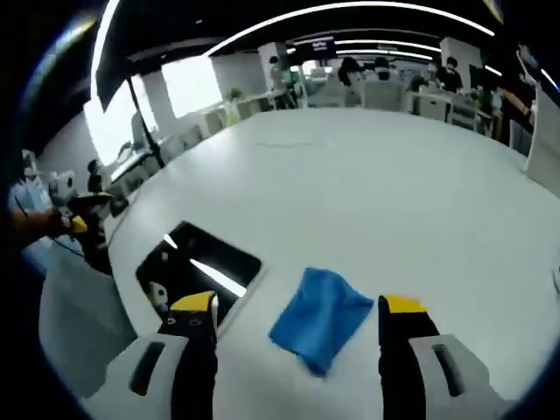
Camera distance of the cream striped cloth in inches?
I'd need a view that shows the cream striped cloth, and this one doesn't.
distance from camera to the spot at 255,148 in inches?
The depth is 23.0 inches.
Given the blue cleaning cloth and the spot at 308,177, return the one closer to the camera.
That would be the blue cleaning cloth.
